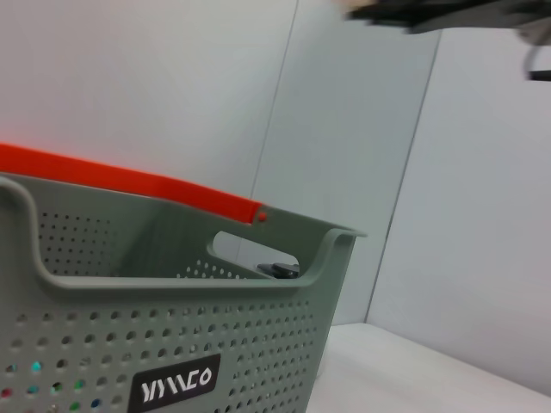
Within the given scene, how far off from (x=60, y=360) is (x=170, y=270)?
1.029 ft

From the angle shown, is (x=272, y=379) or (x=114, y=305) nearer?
(x=114, y=305)

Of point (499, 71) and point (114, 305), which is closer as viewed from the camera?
point (114, 305)

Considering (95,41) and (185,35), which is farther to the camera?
(185,35)

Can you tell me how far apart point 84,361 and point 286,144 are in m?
0.499

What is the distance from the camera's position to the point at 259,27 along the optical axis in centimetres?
61.1

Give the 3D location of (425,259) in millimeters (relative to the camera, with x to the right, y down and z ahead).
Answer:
(272, 86, 922)

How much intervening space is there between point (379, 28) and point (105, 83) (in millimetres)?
464

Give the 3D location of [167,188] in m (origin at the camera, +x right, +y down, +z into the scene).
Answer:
(-0.105, -0.022, 0.535)

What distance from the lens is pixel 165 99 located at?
539 mm

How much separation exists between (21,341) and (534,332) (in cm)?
80.8

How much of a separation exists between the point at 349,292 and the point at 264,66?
0.442 metres

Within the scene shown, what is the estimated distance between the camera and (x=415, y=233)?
0.935 m

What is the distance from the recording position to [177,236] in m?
0.533

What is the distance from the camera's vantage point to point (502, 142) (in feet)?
2.839

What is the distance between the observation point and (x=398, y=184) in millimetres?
946

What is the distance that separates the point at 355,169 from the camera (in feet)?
2.720

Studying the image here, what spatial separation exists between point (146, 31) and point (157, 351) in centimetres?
35.3

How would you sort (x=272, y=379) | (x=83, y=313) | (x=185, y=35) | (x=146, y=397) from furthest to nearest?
1. (x=185, y=35)
2. (x=272, y=379)
3. (x=146, y=397)
4. (x=83, y=313)

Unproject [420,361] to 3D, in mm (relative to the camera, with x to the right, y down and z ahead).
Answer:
(229, 232, 806)

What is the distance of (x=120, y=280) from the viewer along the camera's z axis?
22.9 centimetres

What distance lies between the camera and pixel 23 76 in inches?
17.12

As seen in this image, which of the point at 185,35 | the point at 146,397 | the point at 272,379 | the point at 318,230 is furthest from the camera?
the point at 185,35
